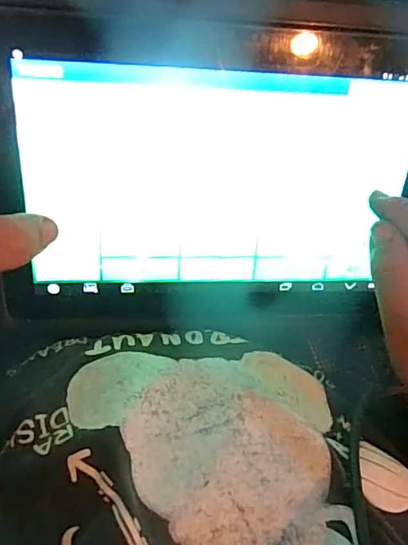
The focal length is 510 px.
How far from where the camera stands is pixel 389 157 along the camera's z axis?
298mm

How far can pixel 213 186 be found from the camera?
0.974 feet

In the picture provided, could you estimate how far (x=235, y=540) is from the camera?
0.208m

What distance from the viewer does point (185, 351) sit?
0.276 m

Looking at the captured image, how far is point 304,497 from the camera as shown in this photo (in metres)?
0.230

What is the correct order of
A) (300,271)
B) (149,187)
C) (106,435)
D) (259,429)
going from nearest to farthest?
(106,435)
(259,429)
(149,187)
(300,271)

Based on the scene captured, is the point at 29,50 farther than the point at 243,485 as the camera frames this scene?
Yes

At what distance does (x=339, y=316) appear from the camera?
0.331m

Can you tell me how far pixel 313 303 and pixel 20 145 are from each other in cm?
19.8

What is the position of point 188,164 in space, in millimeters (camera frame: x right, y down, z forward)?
(-9, -62, 291)

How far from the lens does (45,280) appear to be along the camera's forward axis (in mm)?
302

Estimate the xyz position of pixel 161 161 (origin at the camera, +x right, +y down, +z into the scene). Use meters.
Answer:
(-0.024, -0.062, 0.287)

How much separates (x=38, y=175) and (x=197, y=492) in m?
0.178

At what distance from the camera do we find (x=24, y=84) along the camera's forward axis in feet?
0.826

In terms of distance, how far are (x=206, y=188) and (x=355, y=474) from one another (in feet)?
0.554

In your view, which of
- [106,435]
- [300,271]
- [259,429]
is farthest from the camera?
[300,271]

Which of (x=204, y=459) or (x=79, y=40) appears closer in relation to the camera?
(x=204, y=459)

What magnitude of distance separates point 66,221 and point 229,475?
16.2 centimetres

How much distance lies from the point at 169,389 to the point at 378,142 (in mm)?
183

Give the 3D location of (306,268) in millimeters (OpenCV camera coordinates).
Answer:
(65, -3, 323)

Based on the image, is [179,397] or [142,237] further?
[142,237]

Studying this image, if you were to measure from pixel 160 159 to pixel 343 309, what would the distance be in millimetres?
151

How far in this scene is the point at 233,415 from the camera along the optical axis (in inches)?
9.52
